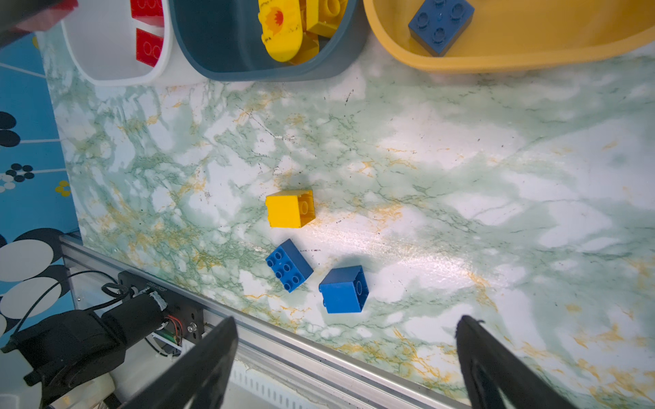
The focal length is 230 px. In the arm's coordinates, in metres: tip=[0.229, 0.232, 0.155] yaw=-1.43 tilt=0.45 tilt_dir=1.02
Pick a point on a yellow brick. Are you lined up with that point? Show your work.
Yellow brick: pixel (290, 205)
Spot straight below the gripper: (392, 226)
Error right in the image ~ -0.098 m
Error up in the image ~ 0.019 m
Image right, in the arm's axes = (cos(yaw), sin(yaw)) = (cos(-1.43), sin(-1.43)) = (0.140, -0.990)
Image up, in the arm's axes = (-sin(yaw), cos(yaw)) = (0.990, 0.140)
Move = error right * image right + error up * image up = -0.098 * (0.140, -0.990) + 0.019 * (0.990, 0.140) = (0.005, 0.100) m
Target = tip + move = (0.229, 0.232) + (0.005, 0.100) = (0.234, 0.332) m
Distance to move = sqrt(0.005**2 + 0.100**2) = 0.100 m
Lined up (within 0.02 m)? 0.100 >= 0.02, so no
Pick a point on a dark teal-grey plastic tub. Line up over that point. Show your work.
Dark teal-grey plastic tub: pixel (217, 27)
Spot straight below the gripper: (392, 226)
Error right in the image ~ -0.168 m
Error up in the image ~ 0.178 m
Image right, in the arm's axes = (cos(yaw), sin(yaw)) = (cos(-1.43), sin(-1.43)) = (0.140, -0.990)
Image up, in the arm's axes = (-sin(yaw), cos(yaw)) = (0.990, 0.140)
Move = error right * image right + error up * image up = -0.168 * (0.140, -0.990) + 0.178 * (0.990, 0.140) = (0.153, 0.191) m
Target = tip + move = (0.229, 0.232) + (0.153, 0.191) = (0.382, 0.423) m
Distance to move = sqrt(0.153**2 + 0.191**2) = 0.245 m
Lined up before the move (within 0.02 m)? 0.245 >= 0.02, so no
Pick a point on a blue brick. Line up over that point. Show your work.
Blue brick: pixel (287, 263)
Spot straight below the gripper: (392, 226)
Error right in the image ~ -0.114 m
Error up in the image ~ -0.048 m
Image right, in the arm's axes = (cos(yaw), sin(yaw)) = (cos(-1.43), sin(-1.43)) = (0.140, -0.990)
Image up, in the arm's axes = (-sin(yaw), cos(yaw)) = (0.990, 0.140)
Move = error right * image right + error up * image up = -0.114 * (0.140, -0.990) + (-0.048) * (0.990, 0.140) = (-0.063, 0.106) m
Target = tip + move = (0.229, 0.232) + (-0.063, 0.106) = (0.166, 0.338) m
Distance to move = sqrt((-0.063)**2 + 0.106**2) = 0.123 m
Lined up before the move (within 0.02 m)? 0.123 >= 0.02, so no
